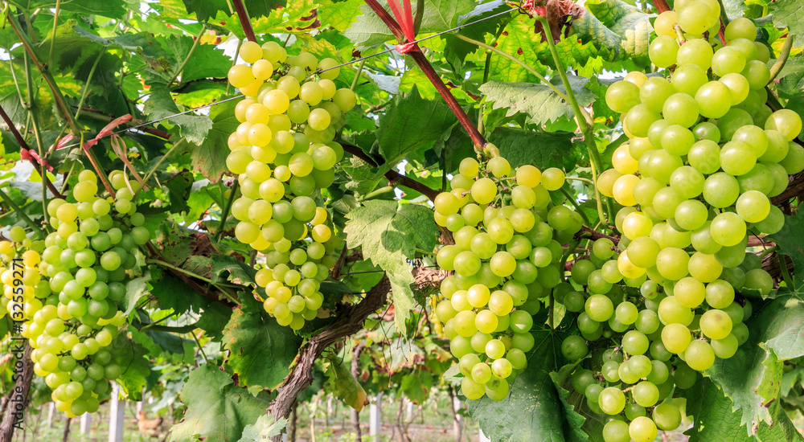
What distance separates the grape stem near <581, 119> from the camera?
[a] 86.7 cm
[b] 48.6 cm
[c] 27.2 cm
[b] 48.6 cm
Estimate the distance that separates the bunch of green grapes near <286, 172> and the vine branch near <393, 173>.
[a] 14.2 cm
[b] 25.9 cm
[a] 14.2 cm
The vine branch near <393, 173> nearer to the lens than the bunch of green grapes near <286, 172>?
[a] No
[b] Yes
[a] No
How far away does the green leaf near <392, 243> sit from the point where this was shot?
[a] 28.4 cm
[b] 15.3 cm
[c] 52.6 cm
[c] 52.6 cm
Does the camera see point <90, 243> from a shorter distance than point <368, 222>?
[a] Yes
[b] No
[b] No
